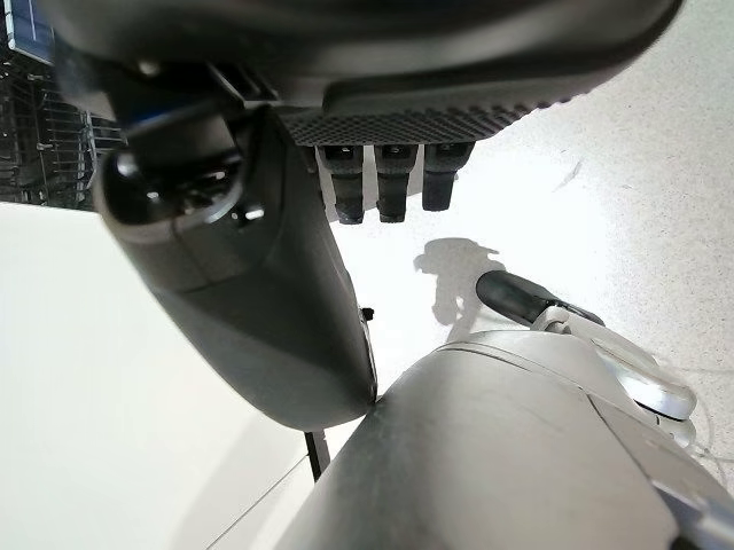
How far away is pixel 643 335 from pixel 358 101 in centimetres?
71.5

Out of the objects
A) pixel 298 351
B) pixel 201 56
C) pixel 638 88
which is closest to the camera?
pixel 201 56

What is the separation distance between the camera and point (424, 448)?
0.219 feet

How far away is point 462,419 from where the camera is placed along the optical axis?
7.3cm

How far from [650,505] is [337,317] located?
65 mm

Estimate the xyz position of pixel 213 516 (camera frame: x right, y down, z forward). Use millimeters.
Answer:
(-204, 306, 465)

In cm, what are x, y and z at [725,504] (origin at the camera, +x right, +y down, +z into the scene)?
(7.2, 4.4, 6.8)

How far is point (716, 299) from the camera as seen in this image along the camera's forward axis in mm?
558

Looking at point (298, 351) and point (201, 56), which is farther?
point (298, 351)

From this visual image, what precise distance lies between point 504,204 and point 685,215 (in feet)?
0.923

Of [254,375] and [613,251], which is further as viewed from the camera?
[613,251]

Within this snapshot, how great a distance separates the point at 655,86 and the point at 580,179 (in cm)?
18.5

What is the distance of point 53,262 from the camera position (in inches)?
14.75

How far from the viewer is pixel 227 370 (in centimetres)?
7.1

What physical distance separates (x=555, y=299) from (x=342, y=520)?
600 millimetres

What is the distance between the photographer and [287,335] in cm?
6.5

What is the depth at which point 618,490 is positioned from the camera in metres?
0.062

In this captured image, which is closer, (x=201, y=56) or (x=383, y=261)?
(x=201, y=56)

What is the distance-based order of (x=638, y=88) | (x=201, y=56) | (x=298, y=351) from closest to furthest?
(x=201, y=56), (x=298, y=351), (x=638, y=88)

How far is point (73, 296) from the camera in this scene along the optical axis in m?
0.385

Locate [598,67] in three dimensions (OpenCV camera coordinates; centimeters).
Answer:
(3.7, -3.5, 5.5)

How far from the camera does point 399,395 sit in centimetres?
8.9

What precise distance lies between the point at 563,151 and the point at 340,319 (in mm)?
675
